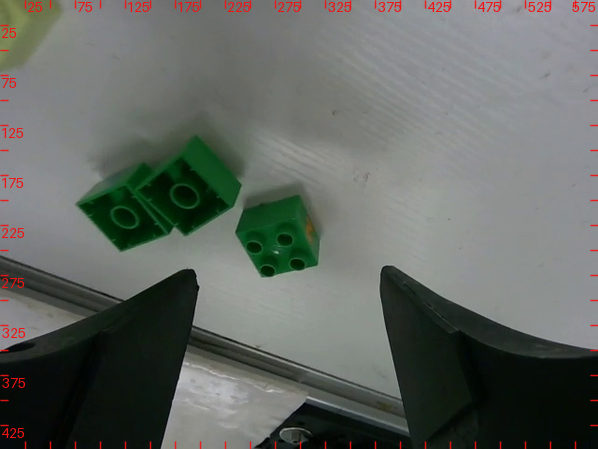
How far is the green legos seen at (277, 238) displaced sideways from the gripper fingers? left by 0.2 inches
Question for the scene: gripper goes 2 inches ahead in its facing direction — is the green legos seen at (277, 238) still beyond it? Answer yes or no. no
